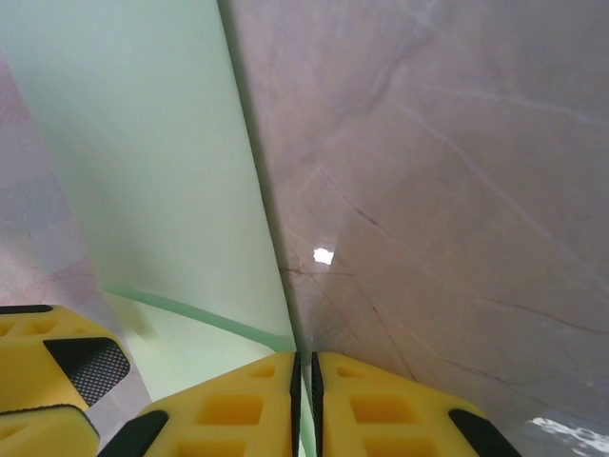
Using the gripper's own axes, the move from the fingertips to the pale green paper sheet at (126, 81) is 4.4 centimeters left, 6.5 centimeters up and 2.9 centimeters forward.
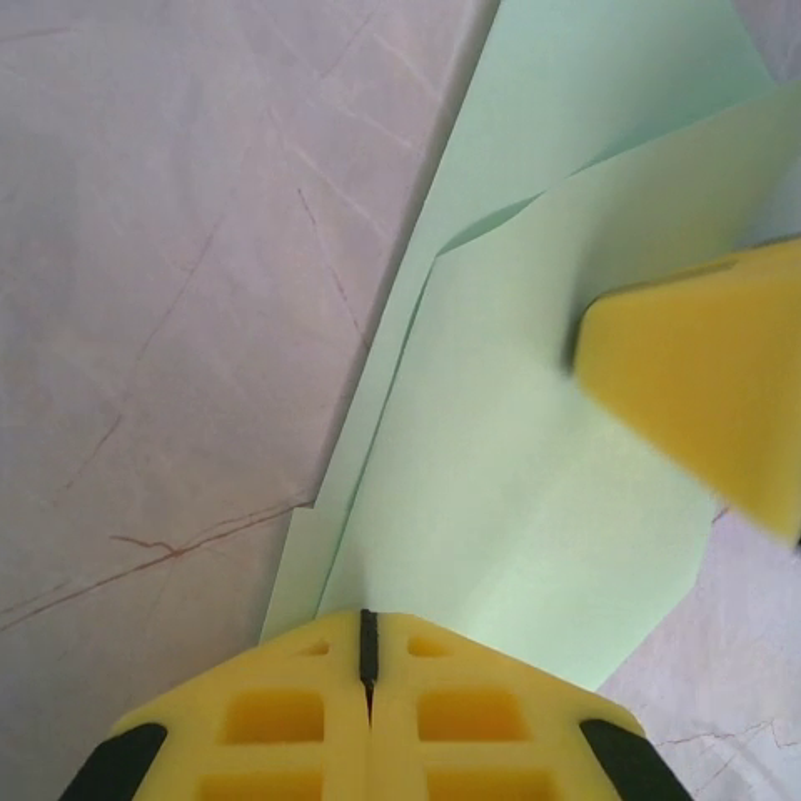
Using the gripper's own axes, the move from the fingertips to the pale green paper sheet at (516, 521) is 2.5 centimeters right, 0.7 centimeters up and 2.1 centimeters forward.
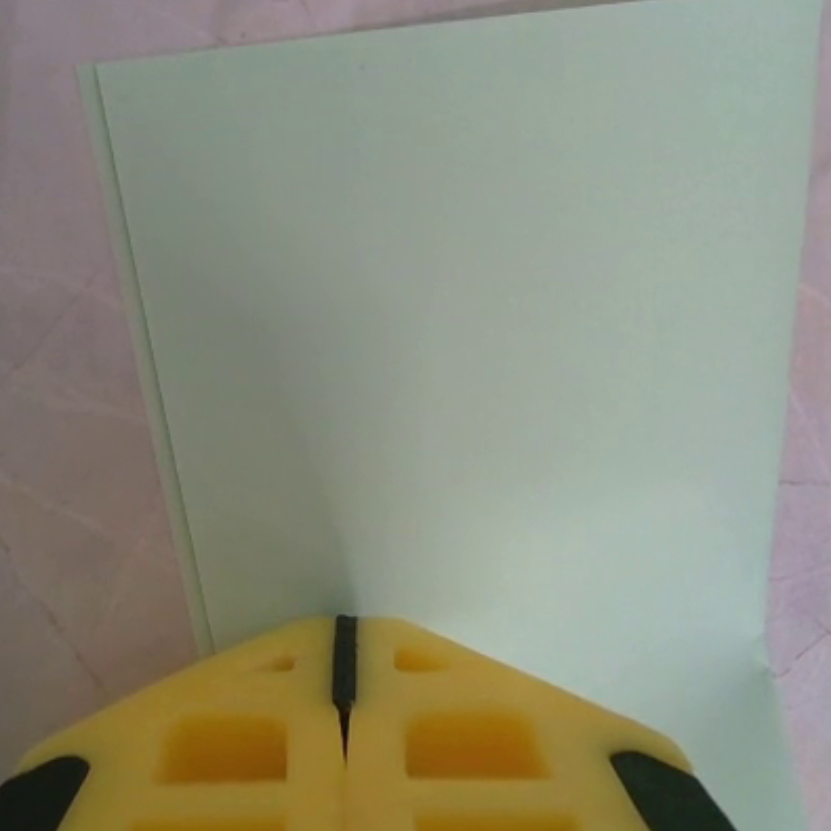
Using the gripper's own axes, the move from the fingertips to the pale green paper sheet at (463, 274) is 1.3 centimeters right, 4.1 centimeters up and 1.6 centimeters forward.
